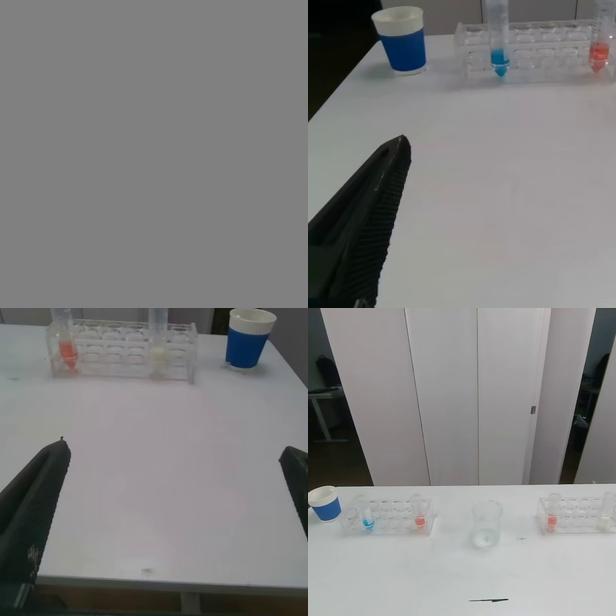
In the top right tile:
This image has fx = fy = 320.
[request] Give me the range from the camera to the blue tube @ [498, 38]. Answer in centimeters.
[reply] Roughly 44.9 cm
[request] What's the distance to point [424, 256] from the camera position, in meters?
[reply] Roughly 0.263 m
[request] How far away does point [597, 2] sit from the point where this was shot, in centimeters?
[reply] Roughly 40.3 cm
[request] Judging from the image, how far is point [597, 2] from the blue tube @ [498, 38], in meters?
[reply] Roughly 0.141 m
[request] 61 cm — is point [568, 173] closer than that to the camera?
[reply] Yes
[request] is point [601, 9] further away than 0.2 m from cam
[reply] Yes
